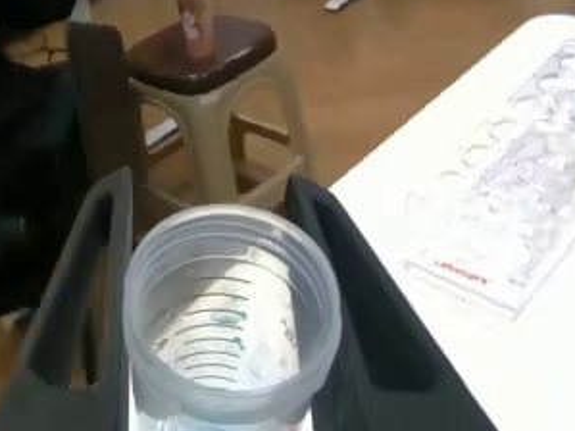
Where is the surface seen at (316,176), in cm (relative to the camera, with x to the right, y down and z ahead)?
(6.3, -9.7, 158.6)

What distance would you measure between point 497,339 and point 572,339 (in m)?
0.04

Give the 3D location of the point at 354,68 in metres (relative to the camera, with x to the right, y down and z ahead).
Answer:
(0.212, -0.493, 2.181)

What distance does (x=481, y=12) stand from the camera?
2.41m

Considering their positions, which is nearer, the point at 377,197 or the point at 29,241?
the point at 377,197

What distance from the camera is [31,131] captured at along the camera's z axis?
0.79 meters

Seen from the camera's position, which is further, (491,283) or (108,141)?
(108,141)

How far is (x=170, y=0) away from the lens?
2836 millimetres

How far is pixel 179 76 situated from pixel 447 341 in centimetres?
97.9

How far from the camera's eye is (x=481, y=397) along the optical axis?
0.39m

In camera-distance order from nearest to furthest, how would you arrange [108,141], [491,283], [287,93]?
1. [491,283]
2. [108,141]
3. [287,93]

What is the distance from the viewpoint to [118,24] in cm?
271.0

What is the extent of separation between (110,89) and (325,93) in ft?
4.05

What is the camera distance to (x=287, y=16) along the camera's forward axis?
2.56 metres

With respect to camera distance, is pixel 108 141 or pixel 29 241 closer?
pixel 29 241

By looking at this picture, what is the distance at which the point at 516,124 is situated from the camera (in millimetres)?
486

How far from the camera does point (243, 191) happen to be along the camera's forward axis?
68.07 inches

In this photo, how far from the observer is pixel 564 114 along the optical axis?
19.51 inches

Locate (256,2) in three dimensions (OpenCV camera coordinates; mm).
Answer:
(-140, -910, 2699)

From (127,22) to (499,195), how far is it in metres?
2.55

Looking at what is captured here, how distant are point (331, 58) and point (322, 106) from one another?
1.049 feet

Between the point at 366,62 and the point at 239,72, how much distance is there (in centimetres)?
98.6

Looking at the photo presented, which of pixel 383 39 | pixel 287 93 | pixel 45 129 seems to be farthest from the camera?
pixel 383 39
